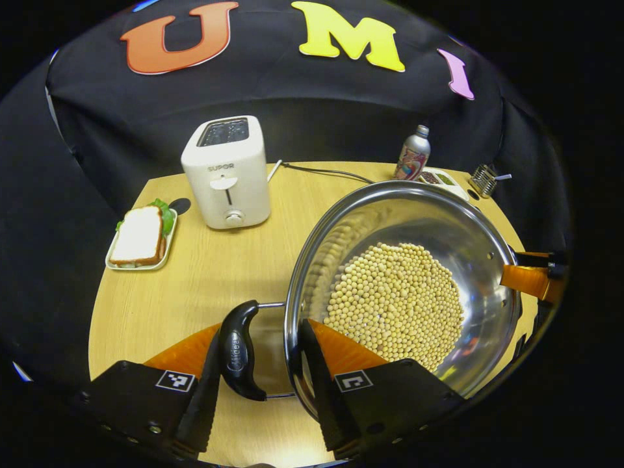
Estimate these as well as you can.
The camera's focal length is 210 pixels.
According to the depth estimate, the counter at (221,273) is 0.279 m from the camera.
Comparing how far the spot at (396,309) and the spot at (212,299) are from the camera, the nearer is the spot at (396,309).
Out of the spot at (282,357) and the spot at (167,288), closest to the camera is the spot at (282,357).
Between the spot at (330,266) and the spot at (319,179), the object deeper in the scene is the spot at (319,179).
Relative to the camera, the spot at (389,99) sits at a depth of 0.471 m.
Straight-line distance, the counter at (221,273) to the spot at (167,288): 0.090 m.
